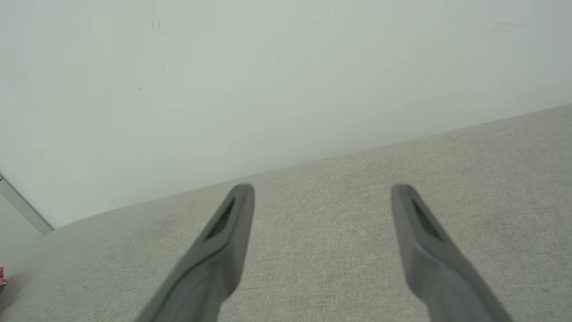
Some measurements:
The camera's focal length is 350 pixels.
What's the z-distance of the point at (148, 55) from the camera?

~68.0 cm

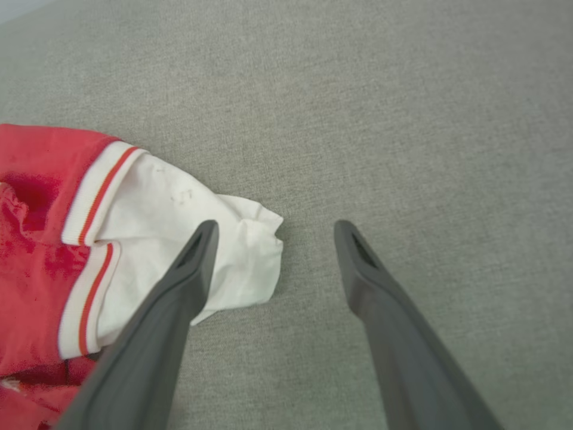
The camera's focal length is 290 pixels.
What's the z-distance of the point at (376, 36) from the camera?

~21.1 cm

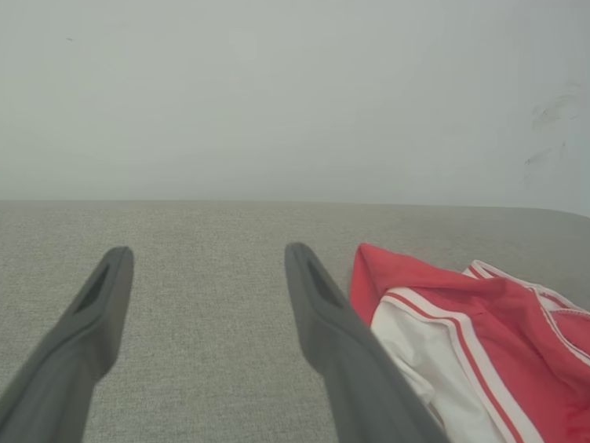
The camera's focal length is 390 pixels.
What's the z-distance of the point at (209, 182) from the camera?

~65.8 cm

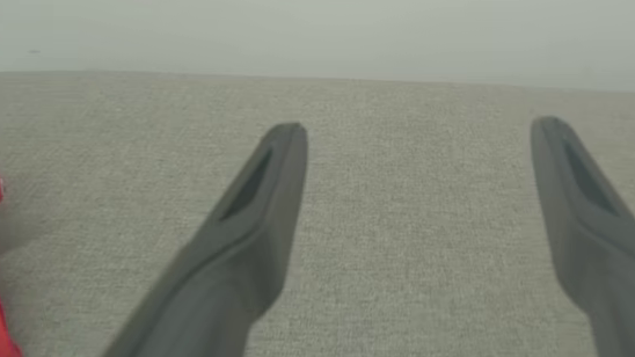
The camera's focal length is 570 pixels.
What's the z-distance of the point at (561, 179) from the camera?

~8.3 cm

